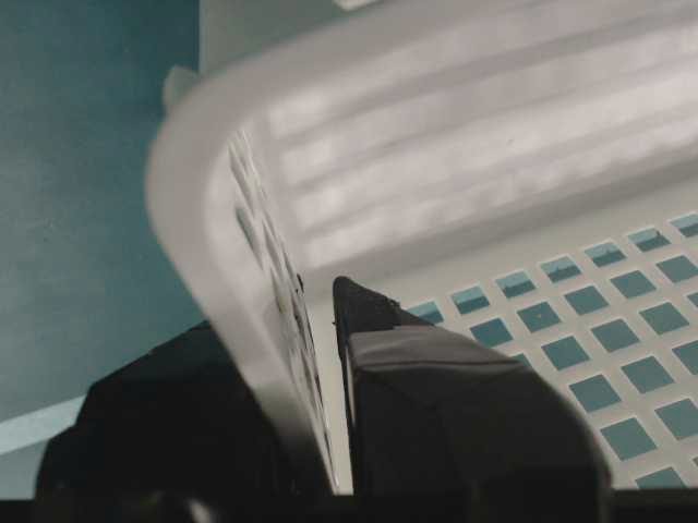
How far off is pixel (19, 336) from whoever took this picture (centimetres)? Tell me briefly.
Answer:
Its depth is about 21.5 cm.
Where along the depth axis is pixel (119, 288), counting from the camera (centimetres)? Tell me briefly.
Answer:
Depth: 22.1 cm.
What's the range from the camera to pixel (151, 272) (centimetres)? Tell me briefly.
Answer:
22.1 cm from the camera.
Looking at this photo, what's the depth of pixel (112, 196) (centimetres)? Tell me briefly.
Answer:
Roughly 20.3 cm from the viewpoint.
What distance separates pixel (65, 256) from the camera (centimetres)? Tell me briefly.
Answer:
It's about 20.9 cm away.
From where this photo was taken, how far away is pixel (156, 328) (centimetres)? Tell me briefly.
Answer:
Estimated at 23.0 cm.
